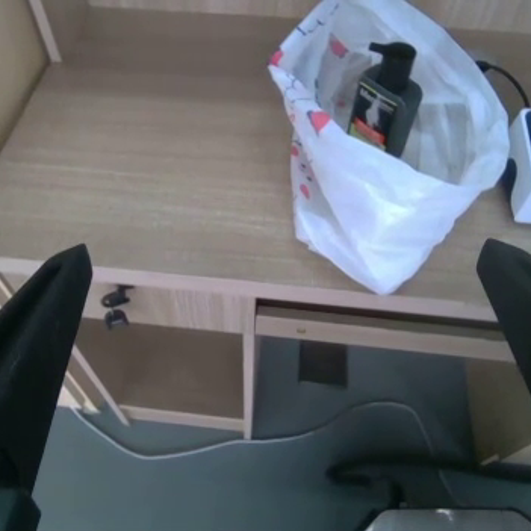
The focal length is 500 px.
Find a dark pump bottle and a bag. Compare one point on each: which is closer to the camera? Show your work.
Dark pump bottle: pixel (389, 91), depth ≈ 50.6 cm
Bag: pixel (378, 203), depth ≈ 42.9 cm
Compare the depths: 42.9 < 50.6
Answer: bag
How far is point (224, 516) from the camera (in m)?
1.037
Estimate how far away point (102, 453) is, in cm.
110.7
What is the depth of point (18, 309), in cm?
10.5
